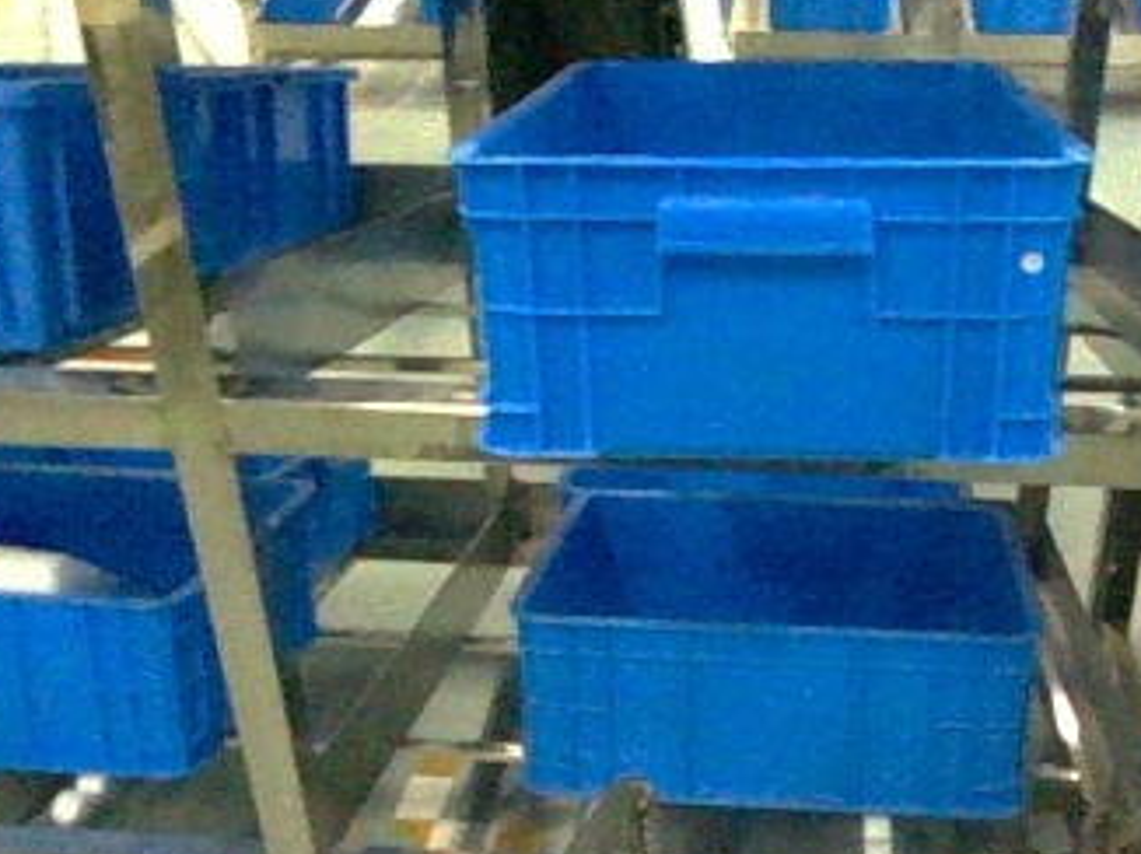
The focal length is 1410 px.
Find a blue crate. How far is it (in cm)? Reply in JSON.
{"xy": [736, 649], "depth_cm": 111.6}
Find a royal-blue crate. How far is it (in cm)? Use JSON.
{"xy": [75, 684], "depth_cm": 116.0}
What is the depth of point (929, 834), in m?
1.340
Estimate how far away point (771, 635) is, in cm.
111.0
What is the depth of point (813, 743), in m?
1.150
